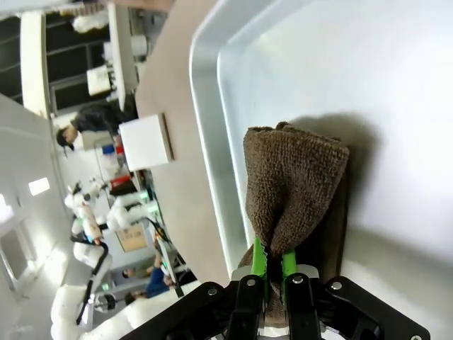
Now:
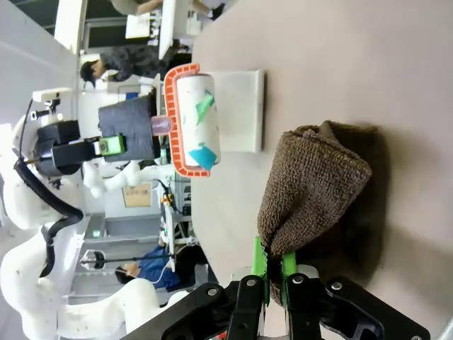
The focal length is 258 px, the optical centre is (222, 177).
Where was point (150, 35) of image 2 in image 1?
[111, 86]
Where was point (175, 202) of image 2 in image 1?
[166, 235]
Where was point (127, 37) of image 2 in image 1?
[90, 93]
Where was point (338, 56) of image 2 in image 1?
[178, 99]
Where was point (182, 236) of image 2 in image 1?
[180, 264]
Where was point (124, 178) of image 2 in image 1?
[115, 223]
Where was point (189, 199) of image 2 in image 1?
hidden
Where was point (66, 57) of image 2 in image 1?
[39, 124]
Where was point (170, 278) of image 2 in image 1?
hidden
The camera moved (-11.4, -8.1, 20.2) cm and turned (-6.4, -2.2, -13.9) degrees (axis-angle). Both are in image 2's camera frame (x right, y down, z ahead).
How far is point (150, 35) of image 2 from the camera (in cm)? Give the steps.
Match in image 1: (111, 86)
Lens distortion: too large to triangulate
Estimated depth ≈ 385.5 cm
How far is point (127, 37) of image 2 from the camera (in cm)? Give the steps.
Match in image 1: (90, 93)
Lens distortion: too large to triangulate
Estimated depth ≈ 380.4 cm
